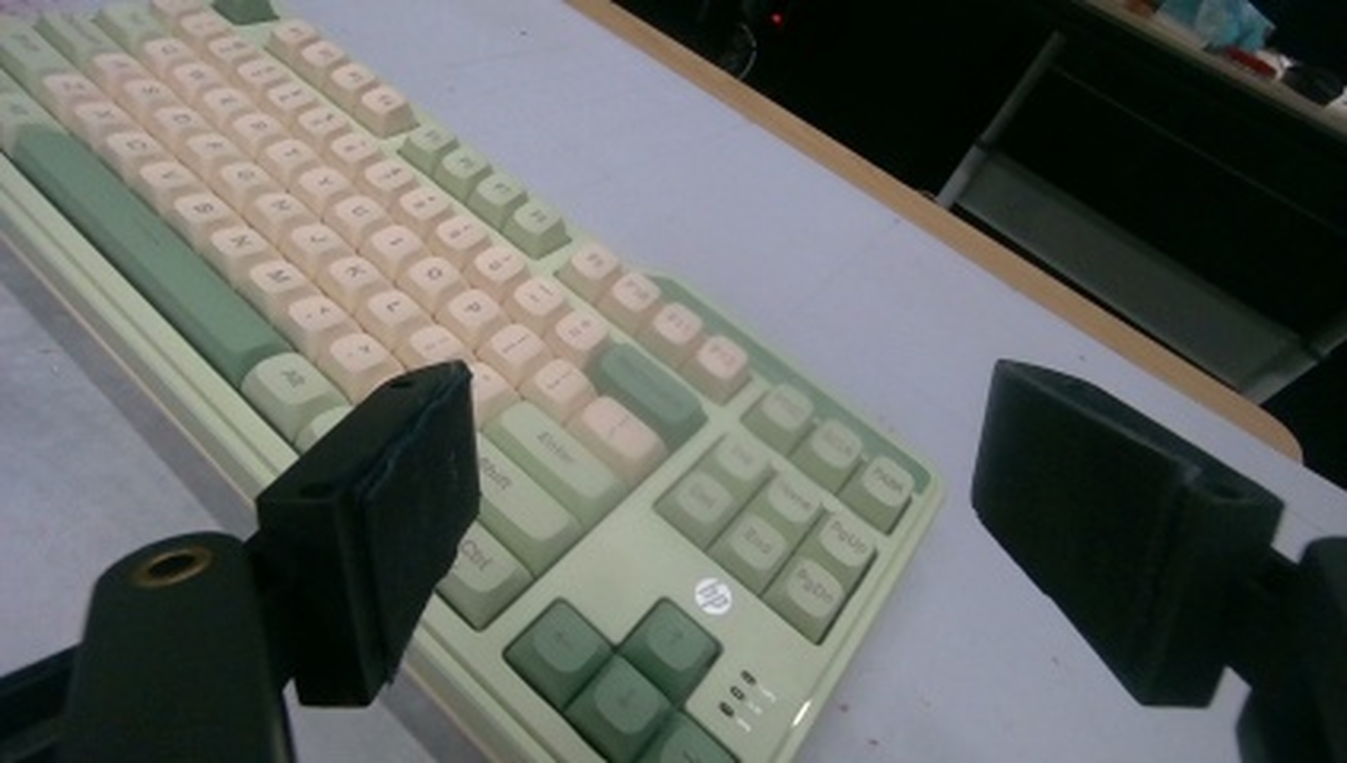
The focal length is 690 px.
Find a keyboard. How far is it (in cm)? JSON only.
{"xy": [287, 243], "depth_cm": 21.5}
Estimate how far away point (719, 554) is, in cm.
18.9
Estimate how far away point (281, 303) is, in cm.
19.8
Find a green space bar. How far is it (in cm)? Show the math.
Location: (211, 316)
Opposite edges: (123, 271), (166, 229)
Size in the image = √((166 − 123)² + (271 − 229)²) = 60 px
Actual size ≈ 1.7 cm
Distance from the camera = focal length × actual size / size in the image = 690 × 1.7 / 60 = 19.6 cm
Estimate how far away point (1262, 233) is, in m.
1.317
